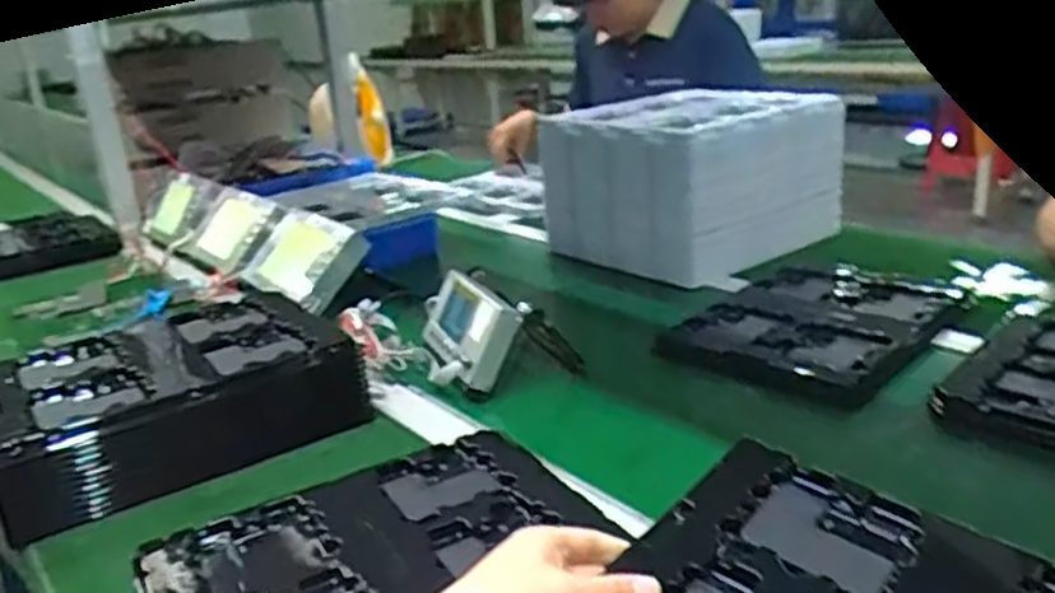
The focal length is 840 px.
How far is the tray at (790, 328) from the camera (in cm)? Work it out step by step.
Edges: (653, 351), (965, 295)
True span ≈ 33.9 cm
Span in the image = √((965 - 653)² + (351 - 295)²) = 317 px
Depth = focal length · true span / span in the image = 840 · 33.9 / 317 = 89.8 cm
